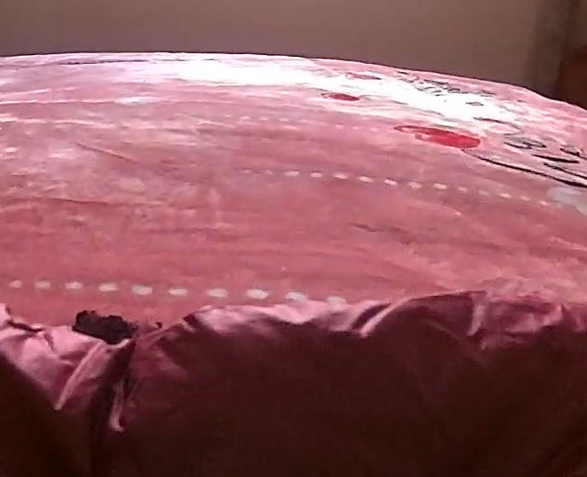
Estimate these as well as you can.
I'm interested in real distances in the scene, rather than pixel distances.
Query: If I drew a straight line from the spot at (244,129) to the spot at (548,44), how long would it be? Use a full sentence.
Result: Measured point to point, the spot at (244,129) and the spot at (548,44) are 201 cm apart.
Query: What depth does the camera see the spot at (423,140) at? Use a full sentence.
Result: Looking through the camera, the spot at (423,140) is about 59 cm away.
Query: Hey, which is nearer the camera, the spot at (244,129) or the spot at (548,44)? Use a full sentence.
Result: Looking at the spot at (244,129) and the spot at (548,44), what sits nearer the lens is the spot at (244,129).
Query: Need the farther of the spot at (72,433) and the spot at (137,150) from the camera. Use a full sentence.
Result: Between the spot at (72,433) and the spot at (137,150), the object deeper in the scene is the spot at (137,150).
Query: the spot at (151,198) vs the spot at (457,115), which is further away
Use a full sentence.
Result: Of the spot at (151,198) and the spot at (457,115), the one with the larger depth is the spot at (457,115).
